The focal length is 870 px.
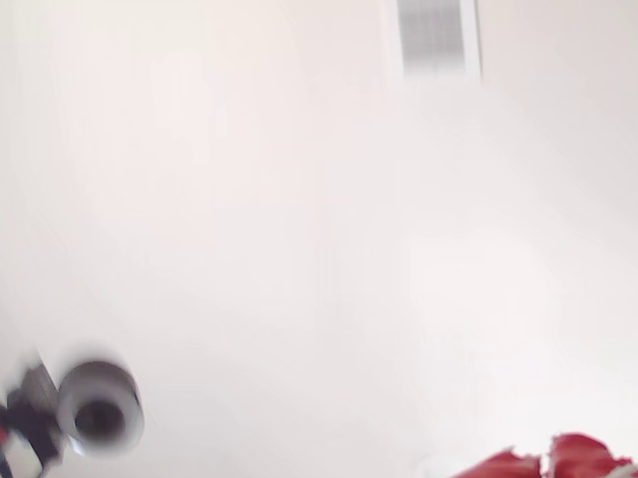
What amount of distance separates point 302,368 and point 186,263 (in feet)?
0.563

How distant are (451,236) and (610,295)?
6.73 inches

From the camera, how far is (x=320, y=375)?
3.068 ft

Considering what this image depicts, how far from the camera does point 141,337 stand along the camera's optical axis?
3.197 ft

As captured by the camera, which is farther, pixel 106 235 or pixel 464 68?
pixel 106 235

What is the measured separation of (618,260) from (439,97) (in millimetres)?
240

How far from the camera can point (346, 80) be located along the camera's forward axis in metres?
0.810

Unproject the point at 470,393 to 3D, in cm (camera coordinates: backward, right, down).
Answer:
(-90.2, 16.0, 16.6)

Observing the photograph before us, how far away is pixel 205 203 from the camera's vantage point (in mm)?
892

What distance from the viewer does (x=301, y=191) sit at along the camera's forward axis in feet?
2.828

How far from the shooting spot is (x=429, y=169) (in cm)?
82.4

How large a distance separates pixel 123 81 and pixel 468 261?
0.406 metres

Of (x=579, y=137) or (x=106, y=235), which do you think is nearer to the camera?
(x=579, y=137)

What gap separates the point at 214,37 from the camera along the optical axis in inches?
32.35

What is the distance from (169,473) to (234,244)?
338mm

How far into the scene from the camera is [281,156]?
0.853 m

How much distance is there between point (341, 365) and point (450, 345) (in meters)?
0.121

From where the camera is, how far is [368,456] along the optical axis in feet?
3.153

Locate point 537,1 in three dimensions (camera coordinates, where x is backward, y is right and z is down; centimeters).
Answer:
(-73.8, 19.1, -22.0)

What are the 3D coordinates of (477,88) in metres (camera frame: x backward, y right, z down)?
(-0.783, 0.144, -0.141)
